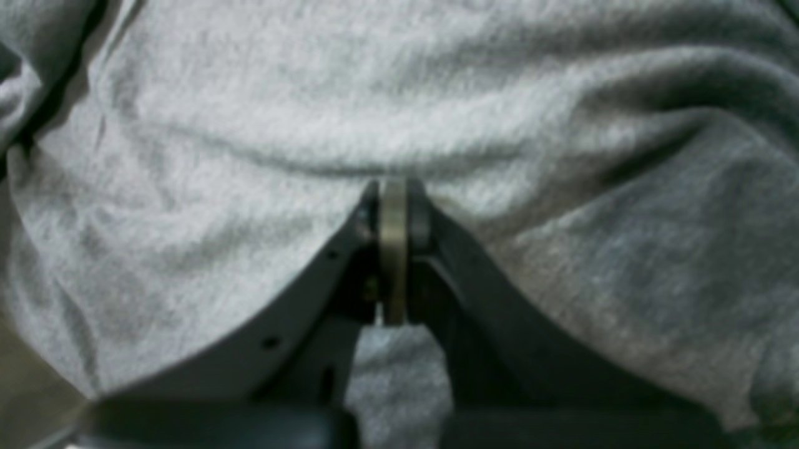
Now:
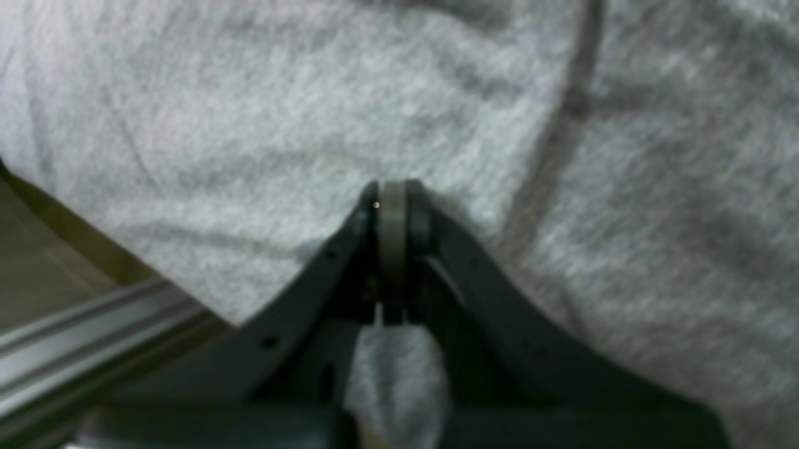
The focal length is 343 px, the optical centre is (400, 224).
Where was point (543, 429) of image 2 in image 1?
on the gripper
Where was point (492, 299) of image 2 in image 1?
on the gripper
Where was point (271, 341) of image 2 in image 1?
on the gripper
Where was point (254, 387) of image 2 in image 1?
on the gripper
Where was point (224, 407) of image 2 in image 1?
on the gripper
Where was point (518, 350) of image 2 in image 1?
on the gripper
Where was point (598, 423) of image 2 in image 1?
on the gripper
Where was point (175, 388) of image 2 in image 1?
on the gripper
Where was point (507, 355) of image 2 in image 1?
on the gripper
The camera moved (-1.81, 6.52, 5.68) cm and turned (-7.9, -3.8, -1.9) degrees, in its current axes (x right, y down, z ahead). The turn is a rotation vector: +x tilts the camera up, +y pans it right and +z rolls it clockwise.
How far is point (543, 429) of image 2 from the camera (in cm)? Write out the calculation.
In image 1: it moves with the camera, so can't triangulate
Depth by eye: about 3.8 cm
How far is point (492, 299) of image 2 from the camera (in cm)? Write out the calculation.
In image 1: it moves with the camera, so can't triangulate
Depth by eye: about 6.8 cm
